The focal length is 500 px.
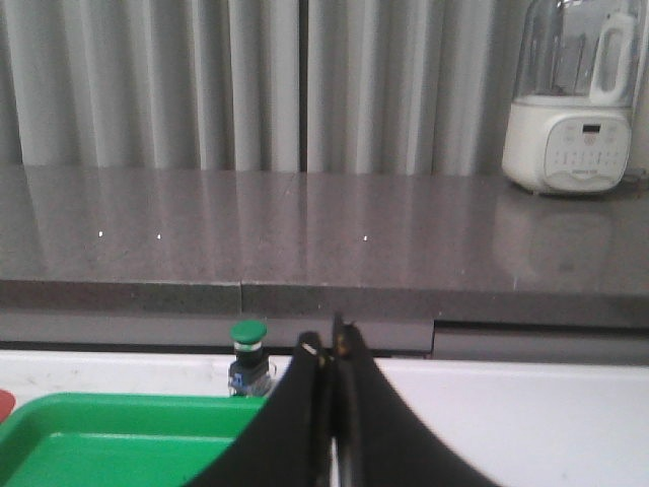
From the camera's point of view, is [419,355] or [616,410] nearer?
[616,410]

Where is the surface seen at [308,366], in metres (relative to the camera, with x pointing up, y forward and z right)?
(-0.025, 0.093, -0.002)

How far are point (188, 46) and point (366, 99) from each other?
414mm

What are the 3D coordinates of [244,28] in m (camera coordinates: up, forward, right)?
(0.432, 1.070, -0.163)

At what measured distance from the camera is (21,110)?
112.8 centimetres

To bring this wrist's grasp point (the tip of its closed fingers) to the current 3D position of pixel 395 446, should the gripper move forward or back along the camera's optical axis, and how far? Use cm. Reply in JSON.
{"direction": "back", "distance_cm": 4.7}

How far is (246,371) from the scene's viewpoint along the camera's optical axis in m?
0.51

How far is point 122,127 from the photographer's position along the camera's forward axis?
1.16m

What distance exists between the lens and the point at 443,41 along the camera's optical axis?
1091 mm

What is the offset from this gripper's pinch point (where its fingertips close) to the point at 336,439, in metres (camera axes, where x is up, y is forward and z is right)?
(-0.009, -0.016, 0.000)

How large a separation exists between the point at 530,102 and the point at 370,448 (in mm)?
979

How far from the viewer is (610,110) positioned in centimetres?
87.6

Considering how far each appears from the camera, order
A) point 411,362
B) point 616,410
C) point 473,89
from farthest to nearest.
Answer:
point 473,89, point 411,362, point 616,410

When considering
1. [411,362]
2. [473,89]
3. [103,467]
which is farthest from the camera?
[473,89]

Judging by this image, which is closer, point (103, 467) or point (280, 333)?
point (103, 467)

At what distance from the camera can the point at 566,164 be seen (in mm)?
896

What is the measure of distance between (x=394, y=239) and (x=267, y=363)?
0.28m

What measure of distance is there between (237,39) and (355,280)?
716 millimetres

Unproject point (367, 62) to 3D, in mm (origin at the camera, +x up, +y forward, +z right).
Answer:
(362, 1073, 99)

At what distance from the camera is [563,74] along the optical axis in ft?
3.13

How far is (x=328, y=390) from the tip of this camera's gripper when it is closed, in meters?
0.03

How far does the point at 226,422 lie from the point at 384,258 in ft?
0.95

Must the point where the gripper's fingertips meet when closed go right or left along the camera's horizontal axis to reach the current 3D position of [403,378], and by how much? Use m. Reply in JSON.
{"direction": "right", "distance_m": 0.088}

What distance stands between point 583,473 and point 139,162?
1091 millimetres

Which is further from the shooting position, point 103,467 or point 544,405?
point 544,405

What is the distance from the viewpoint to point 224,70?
1126mm

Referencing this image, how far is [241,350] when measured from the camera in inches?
19.62
